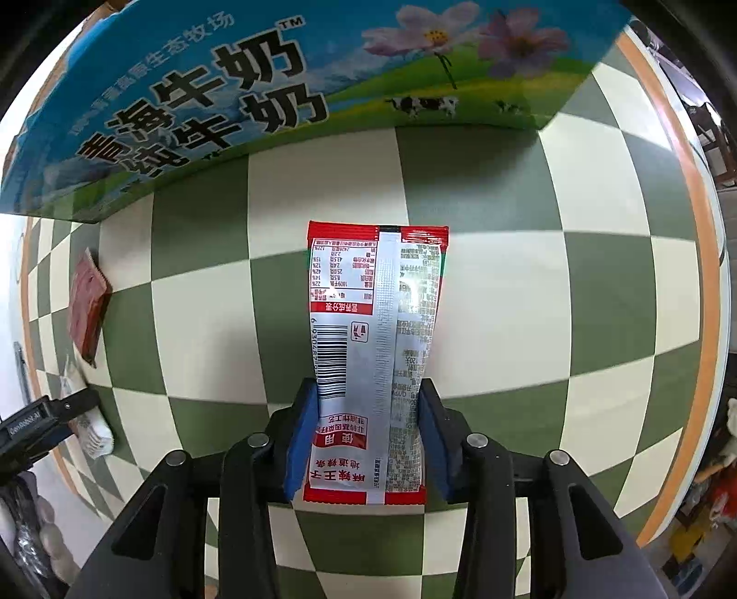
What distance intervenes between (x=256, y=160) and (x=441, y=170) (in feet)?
0.30

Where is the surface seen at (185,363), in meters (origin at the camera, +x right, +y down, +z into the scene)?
(-0.098, 0.028, 0.131)

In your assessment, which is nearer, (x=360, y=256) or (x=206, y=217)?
(x=360, y=256)

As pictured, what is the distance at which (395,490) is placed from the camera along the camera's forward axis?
0.10m

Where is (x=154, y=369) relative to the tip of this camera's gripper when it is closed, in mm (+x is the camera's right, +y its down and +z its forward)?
(-128, -2, 5)

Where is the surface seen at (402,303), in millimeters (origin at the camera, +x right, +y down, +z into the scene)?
(13, -3, 99)

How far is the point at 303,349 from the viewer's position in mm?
125

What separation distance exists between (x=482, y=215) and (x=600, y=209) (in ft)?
0.24

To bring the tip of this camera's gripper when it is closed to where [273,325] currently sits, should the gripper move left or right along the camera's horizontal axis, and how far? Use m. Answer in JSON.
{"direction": "left", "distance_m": 0.043}

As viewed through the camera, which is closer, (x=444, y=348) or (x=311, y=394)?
(x=311, y=394)

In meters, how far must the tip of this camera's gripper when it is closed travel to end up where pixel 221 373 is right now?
0.07

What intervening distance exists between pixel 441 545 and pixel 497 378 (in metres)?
0.11

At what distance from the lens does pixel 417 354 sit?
0.10 meters

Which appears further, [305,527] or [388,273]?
[305,527]

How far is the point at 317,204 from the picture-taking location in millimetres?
122

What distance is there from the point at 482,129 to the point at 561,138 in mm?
50

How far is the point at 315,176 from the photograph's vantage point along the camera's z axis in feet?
0.40

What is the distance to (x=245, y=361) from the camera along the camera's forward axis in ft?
0.42

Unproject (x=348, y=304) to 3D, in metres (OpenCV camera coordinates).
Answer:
(-0.006, -0.003, 0.099)

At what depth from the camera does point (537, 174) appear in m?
0.11

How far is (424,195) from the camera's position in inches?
4.59

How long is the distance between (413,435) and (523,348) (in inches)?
2.51

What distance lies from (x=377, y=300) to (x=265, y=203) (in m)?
0.07

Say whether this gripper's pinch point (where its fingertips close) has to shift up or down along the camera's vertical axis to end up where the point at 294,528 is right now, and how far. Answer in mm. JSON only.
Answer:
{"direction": "down", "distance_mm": 92}

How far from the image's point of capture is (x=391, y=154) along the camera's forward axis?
11.7 cm
